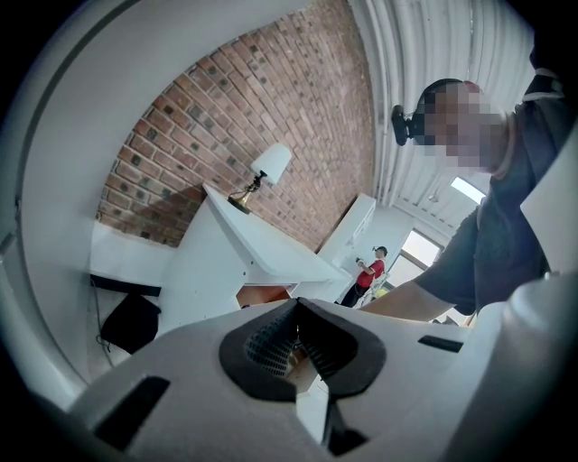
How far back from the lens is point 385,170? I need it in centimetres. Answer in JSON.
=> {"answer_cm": 201.6}
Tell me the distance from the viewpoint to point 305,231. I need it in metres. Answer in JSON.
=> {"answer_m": 1.558}
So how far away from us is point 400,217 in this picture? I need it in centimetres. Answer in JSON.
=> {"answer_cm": 274.7}
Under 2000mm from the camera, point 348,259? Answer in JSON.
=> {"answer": false}
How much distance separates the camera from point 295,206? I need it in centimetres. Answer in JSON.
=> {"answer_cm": 118.9}
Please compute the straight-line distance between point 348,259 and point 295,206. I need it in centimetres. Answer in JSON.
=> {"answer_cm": 232.4}
